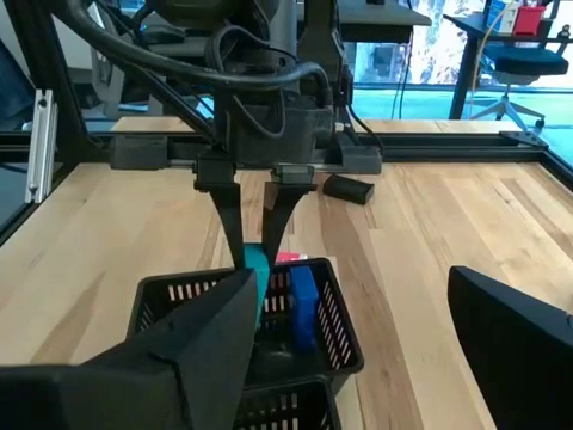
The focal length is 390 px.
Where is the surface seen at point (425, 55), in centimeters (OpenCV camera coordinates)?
(115.6, -132.4, 310.2)

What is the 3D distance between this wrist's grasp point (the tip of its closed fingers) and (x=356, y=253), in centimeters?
31.4

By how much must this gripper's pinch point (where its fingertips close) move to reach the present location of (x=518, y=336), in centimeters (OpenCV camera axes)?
(2.4, 0.5, -3.7)

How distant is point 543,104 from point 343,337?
3.759 meters

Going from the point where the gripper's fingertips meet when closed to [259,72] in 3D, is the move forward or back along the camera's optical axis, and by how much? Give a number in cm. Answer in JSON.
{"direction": "forward", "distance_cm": 13.2}

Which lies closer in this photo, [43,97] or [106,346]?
[106,346]

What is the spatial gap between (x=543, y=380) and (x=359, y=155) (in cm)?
21.5

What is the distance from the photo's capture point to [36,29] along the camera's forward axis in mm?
488

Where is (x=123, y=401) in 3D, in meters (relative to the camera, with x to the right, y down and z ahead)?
(-0.019, 0.022, 0.048)

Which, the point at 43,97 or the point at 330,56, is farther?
the point at 43,97

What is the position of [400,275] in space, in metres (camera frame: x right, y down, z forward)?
(0.117, 0.062, 0.387)

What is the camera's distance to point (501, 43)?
2508 mm

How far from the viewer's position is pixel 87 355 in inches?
12.64

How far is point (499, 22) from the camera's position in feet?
6.238

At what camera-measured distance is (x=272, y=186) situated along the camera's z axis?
275 millimetres

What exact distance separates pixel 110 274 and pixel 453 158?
49.8cm

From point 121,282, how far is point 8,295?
0.095 m

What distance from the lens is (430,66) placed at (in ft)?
10.293

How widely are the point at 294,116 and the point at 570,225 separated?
425mm

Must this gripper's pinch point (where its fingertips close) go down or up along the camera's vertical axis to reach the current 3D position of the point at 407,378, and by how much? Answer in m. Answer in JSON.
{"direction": "down", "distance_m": 0.109}

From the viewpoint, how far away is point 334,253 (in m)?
0.416

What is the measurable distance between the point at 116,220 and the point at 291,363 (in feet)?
0.930

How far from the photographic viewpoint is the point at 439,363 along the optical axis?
30.2cm

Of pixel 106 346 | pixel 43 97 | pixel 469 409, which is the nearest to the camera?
pixel 469 409

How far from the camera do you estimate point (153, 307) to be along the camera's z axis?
0.311 meters

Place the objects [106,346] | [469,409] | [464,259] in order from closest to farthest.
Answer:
[469,409], [106,346], [464,259]

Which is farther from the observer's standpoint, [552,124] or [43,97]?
[552,124]
